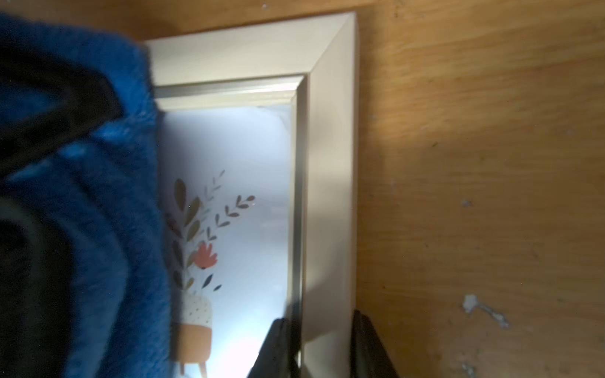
- What's the distance to the surface at <151, 289> from the camera position (inches)? No need to be exact.
= 4
- If you measured straight from the surface at <440, 286> to the surface at <585, 57> with a ruler, what would you get (inches)? No need to be exact.
= 3
- Tell me if the surface at <585, 57> is beyond 7 inches from the camera.
= no
- Range to the surface at <298, 72> (inches)? No need to be exact.
= 4
- Does the surface at <440, 286> lie beyond 5 inches of the camera?
= no
- I want to know how far the surface at <218, 355> is from the camera. (in inches) No need to be exact.
= 4
- Report the depth value at the surface at <52, 192>. (in inches) No need to be exact.
= 3
- what is distance between the surface at <482, 140> and the surface at <52, 192>
(in inches) No need to be exact.
= 6
